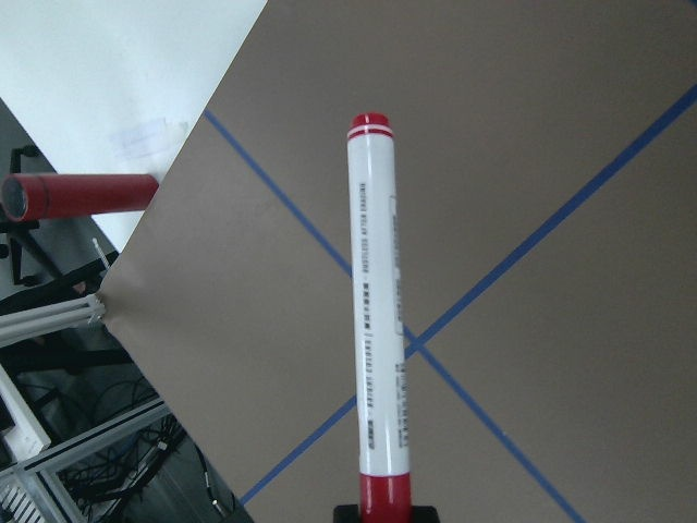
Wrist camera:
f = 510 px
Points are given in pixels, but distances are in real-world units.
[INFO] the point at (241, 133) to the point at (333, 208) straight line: 6.1in
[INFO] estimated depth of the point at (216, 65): 24.6in
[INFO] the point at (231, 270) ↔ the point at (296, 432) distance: 8.8in
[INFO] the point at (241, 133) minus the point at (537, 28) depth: 6.5in
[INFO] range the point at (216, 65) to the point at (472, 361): 18.2in
